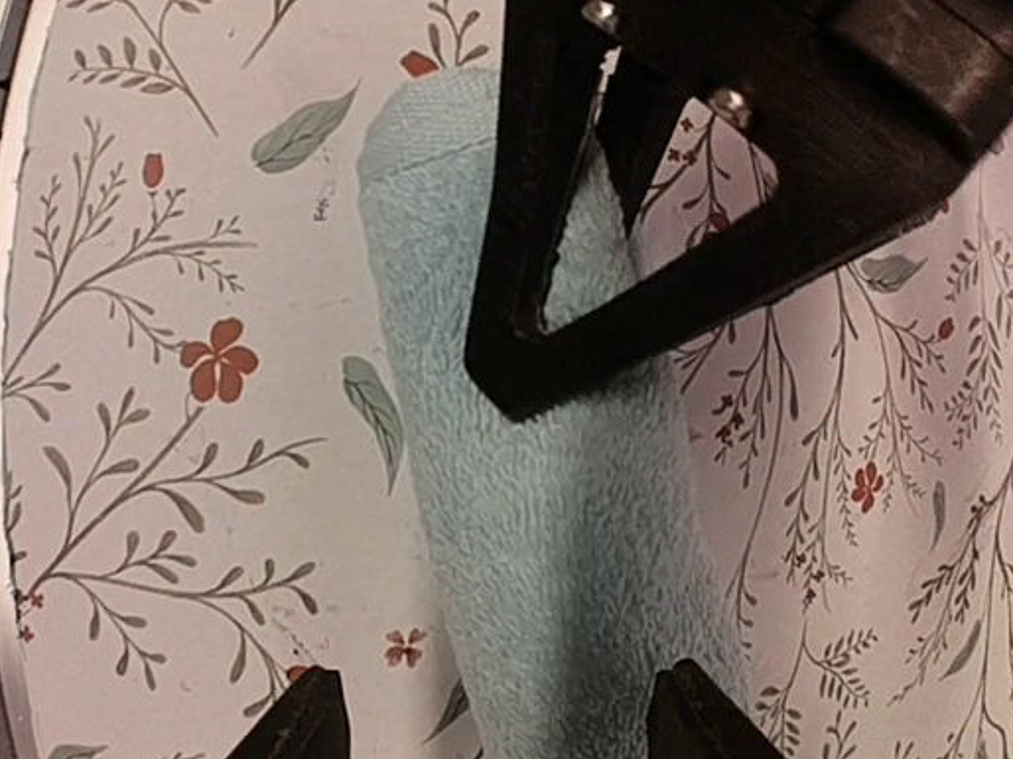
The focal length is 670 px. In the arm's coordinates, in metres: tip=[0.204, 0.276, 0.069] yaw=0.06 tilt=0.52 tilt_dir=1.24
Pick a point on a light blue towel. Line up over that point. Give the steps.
Light blue towel: pixel (572, 568)
Where the gripper would land: (478, 656)
Offset right in the image ≈ 0.014 m
Offset up in the image ≈ 0.017 m
Image right, in the arm's axes = (cos(yaw), sin(yaw)) = (cos(0.06), sin(0.06)) = (0.998, 0.060)
Image up, in the arm's axes = (-sin(yaw), cos(yaw)) = (-0.060, 0.998)
Move = offset right × image right + offset up × image up = 0.014 × (0.998, 0.060) + 0.017 × (-0.060, 0.998) = (0.013, 0.018) m
Goal = tip + move = (0.204, 0.276) + (0.013, 0.018) = (0.217, 0.294) m
Distance to move = √(0.013² + 0.018²) = 0.022 m
Already lined up (within 0.02 m)? 0.022 ≥ 0.02, so no
